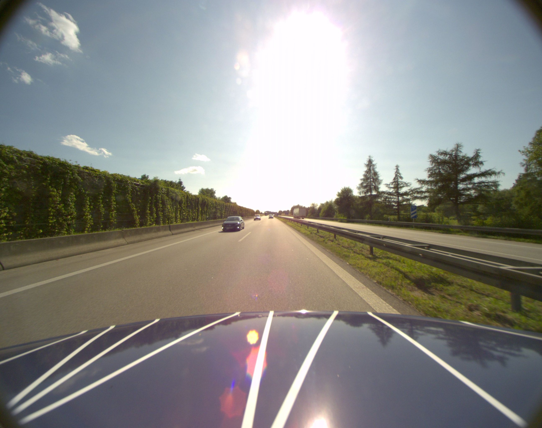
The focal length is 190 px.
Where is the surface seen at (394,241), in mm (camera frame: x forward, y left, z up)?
(11212, -7181, -1477)

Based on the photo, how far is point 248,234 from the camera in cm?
1572

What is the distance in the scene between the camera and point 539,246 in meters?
10.2

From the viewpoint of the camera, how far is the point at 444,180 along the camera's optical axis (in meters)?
18.7

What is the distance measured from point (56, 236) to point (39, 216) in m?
1.08

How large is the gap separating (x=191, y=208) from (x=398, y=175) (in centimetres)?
3015

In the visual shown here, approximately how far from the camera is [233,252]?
8379 mm

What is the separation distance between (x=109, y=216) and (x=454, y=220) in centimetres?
2987

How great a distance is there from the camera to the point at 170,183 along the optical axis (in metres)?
70.5

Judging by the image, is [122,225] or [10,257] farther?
[122,225]

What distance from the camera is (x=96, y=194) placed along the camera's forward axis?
11.3 m

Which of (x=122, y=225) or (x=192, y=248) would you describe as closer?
(x=192, y=248)

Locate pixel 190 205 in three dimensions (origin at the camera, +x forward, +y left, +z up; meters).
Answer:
(23.53, 10.10, 1.29)

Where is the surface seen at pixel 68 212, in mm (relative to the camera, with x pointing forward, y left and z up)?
(9367, 10030, 186)

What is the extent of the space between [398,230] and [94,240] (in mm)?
24557

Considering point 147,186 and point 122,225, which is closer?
point 122,225

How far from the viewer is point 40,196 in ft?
27.5

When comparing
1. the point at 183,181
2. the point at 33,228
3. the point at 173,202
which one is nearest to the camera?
the point at 33,228

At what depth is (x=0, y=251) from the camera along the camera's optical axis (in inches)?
234

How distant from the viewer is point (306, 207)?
2610 inches

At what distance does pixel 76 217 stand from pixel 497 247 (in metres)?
21.8

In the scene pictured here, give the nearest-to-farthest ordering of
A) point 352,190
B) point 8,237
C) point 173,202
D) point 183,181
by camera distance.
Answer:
point 8,237 < point 173,202 < point 352,190 < point 183,181

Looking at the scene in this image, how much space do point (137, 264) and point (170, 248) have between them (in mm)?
3297
